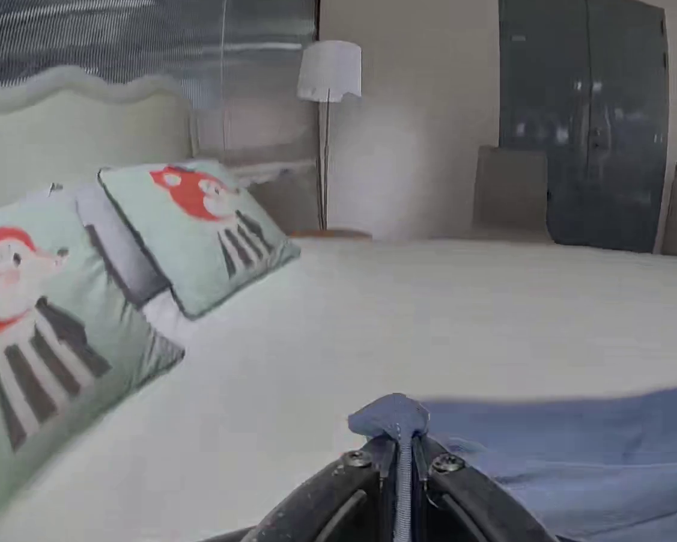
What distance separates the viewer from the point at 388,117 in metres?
2.379

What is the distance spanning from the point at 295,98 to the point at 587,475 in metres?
2.460

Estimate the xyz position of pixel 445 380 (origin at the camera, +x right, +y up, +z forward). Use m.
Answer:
(0.130, -0.137, 0.395)

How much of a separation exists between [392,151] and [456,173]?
1.649 feet

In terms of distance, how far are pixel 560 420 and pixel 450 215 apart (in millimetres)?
2356

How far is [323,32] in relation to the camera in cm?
233.3

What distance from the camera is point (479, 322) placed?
0.526m

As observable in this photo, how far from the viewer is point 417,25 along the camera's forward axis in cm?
211.0

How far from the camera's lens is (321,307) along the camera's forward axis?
0.640 meters

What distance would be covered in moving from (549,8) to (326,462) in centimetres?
302.8

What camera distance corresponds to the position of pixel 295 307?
0.651m

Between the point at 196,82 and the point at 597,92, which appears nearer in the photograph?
the point at 196,82

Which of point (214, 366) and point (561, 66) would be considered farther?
point (561, 66)

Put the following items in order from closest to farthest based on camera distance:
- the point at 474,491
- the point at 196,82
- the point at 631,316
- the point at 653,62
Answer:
the point at 474,491 < the point at 631,316 < the point at 196,82 < the point at 653,62

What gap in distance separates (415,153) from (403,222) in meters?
0.536

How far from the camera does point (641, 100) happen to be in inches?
66.67

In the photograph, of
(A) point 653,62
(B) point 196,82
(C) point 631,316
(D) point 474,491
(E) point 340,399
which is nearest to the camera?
(D) point 474,491

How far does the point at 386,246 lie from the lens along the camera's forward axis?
3.336 ft

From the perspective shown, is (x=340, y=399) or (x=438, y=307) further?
(x=438, y=307)

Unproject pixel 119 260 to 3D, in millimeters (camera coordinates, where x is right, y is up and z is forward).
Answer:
(-492, 31, 678)

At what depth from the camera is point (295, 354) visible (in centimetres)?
49.2

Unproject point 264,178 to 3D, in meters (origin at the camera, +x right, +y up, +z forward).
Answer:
(-0.438, 0.525, 1.913)

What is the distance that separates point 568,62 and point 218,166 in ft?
8.267
